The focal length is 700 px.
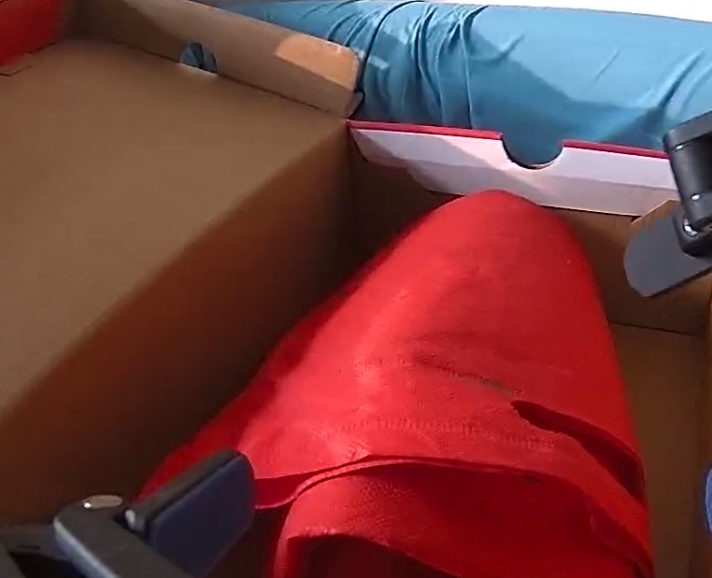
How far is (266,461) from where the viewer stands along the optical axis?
19.9cm

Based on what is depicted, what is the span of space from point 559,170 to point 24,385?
11.37 inches

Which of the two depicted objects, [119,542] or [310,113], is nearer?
[119,542]

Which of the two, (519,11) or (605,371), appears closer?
(605,371)

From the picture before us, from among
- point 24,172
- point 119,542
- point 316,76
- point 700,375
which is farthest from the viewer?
point 316,76

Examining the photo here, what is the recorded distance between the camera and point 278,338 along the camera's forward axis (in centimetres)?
37.4

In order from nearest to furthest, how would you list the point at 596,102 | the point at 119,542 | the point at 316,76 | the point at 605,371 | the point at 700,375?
the point at 119,542 < the point at 605,371 < the point at 700,375 < the point at 316,76 < the point at 596,102

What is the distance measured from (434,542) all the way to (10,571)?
0.378 feet

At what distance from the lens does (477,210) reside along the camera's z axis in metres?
0.345

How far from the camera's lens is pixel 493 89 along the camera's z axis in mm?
505

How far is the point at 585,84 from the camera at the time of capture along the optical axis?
1.560 feet

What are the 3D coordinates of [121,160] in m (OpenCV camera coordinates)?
(-0.119, -0.063, 0.332)

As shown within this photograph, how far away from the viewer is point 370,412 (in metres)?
0.199

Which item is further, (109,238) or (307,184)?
(307,184)

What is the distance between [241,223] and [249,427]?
12.0 centimetres

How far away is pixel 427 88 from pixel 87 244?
13.01 inches

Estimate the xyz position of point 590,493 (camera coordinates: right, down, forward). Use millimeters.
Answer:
(65, 58, 183)

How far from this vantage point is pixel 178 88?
0.405 metres

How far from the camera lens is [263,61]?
413mm

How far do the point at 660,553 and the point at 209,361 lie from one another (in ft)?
0.733

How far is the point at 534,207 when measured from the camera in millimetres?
365

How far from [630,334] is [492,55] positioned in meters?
0.244

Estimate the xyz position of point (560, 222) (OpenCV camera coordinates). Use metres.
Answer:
(0.112, -0.037, 0.372)
